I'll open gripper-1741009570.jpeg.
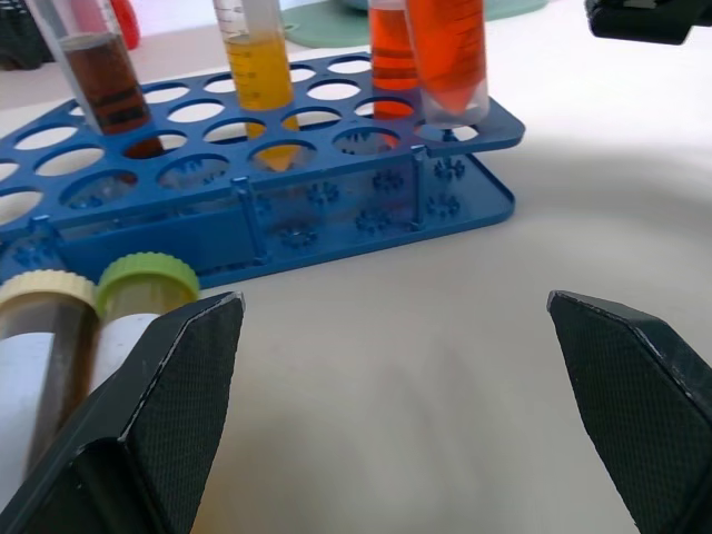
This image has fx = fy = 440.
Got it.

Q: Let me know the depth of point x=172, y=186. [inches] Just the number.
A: 6.8
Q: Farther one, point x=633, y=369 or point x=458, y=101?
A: point x=458, y=101
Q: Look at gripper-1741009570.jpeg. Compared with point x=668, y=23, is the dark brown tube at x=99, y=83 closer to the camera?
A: No.
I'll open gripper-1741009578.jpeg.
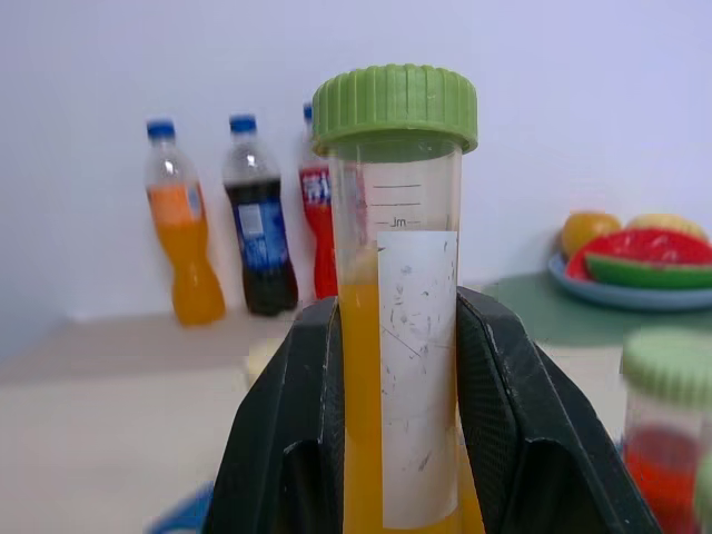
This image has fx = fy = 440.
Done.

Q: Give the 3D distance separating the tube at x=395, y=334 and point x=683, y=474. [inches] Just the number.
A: 5.2
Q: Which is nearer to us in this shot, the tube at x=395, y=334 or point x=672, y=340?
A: tube at x=395, y=334
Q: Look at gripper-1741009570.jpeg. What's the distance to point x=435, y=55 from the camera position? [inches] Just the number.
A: 6.5
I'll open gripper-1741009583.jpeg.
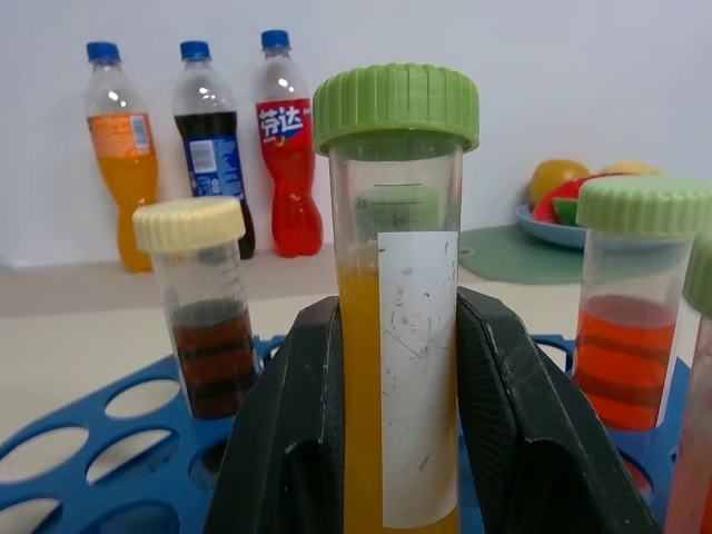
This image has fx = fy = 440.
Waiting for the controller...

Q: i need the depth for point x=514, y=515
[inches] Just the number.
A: 2.5
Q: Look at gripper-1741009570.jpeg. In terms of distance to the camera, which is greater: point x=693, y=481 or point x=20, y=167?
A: point x=20, y=167
